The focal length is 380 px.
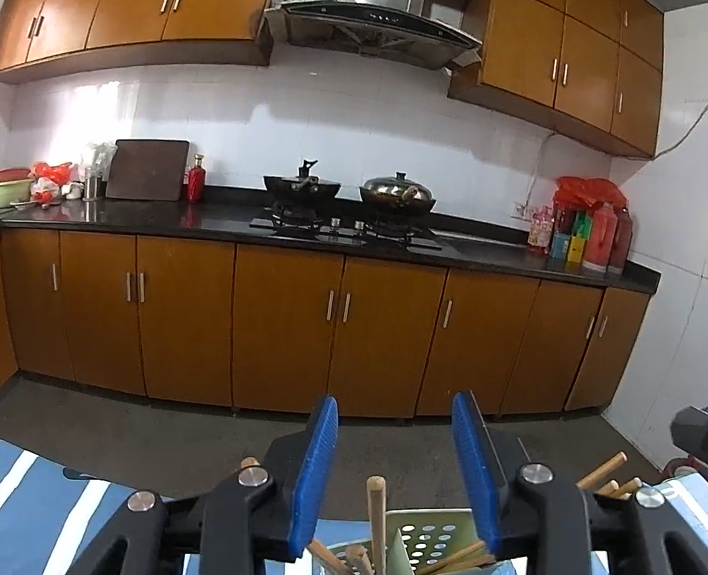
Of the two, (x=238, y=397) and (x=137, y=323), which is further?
(x=238, y=397)

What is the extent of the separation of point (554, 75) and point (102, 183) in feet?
7.230

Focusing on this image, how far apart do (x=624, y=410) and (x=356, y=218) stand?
5.646ft

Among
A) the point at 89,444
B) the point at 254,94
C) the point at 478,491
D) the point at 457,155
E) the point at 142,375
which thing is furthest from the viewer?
the point at 457,155

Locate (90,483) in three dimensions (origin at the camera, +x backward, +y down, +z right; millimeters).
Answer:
(-353, 237, -342)

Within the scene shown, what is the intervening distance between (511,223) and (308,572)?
6.466 ft

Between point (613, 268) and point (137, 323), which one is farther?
point (613, 268)

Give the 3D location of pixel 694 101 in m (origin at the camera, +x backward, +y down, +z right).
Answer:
(-1.191, -1.002, 1.686)

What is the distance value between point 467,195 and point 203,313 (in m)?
1.380

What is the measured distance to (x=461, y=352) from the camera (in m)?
1.497

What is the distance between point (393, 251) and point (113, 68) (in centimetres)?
174.9

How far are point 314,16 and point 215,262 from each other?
0.984 meters

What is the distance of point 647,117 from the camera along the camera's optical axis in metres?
1.456

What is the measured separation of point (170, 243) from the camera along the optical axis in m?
1.228

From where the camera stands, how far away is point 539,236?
1875 millimetres

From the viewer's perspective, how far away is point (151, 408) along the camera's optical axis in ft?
4.613

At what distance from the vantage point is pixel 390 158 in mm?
1786

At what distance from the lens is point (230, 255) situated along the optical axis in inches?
50.08

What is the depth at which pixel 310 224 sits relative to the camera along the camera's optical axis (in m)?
1.470

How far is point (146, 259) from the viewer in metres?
1.233

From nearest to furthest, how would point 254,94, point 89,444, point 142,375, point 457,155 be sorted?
1. point 89,444
2. point 142,375
3. point 254,94
4. point 457,155

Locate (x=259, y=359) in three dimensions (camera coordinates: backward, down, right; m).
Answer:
(-1.405, 0.269, -0.358)

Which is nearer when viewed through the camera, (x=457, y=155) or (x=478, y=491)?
(x=478, y=491)
